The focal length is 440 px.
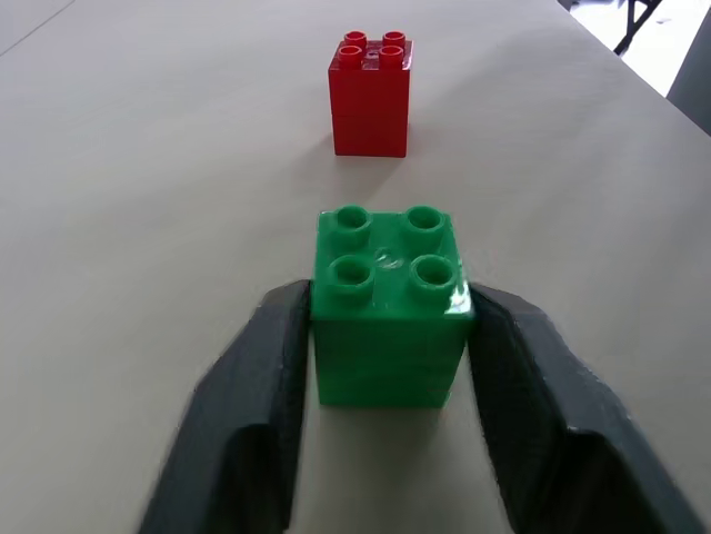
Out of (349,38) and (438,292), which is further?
(349,38)

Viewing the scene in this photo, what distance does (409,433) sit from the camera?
0.10m

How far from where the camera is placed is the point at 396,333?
0.09m

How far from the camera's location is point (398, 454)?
0.10 m

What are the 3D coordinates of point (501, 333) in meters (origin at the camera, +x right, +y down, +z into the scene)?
(0.026, 0.011, 0.077)

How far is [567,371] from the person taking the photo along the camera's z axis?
0.213 feet

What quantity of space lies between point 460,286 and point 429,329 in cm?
1.1

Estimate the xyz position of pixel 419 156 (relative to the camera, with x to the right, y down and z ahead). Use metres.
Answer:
(0.028, -0.049, 0.191)

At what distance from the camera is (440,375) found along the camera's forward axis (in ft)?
0.33

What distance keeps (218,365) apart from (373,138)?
5.67 inches

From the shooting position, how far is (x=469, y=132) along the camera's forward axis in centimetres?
20.2

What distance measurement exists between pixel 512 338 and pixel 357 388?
45mm

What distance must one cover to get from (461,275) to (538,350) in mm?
28

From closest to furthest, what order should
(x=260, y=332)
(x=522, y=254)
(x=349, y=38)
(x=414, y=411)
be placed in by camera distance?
(x=260, y=332) → (x=414, y=411) → (x=522, y=254) → (x=349, y=38)

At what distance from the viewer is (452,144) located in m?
0.20

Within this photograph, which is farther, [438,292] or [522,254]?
[522,254]

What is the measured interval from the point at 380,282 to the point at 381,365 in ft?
0.06

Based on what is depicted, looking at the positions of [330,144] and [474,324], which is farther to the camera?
[330,144]

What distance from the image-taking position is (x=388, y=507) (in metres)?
0.09

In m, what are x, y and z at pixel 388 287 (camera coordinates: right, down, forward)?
(0.007, 0.004, 0.090)

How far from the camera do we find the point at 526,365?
0.219ft

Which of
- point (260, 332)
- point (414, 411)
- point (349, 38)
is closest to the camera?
point (260, 332)
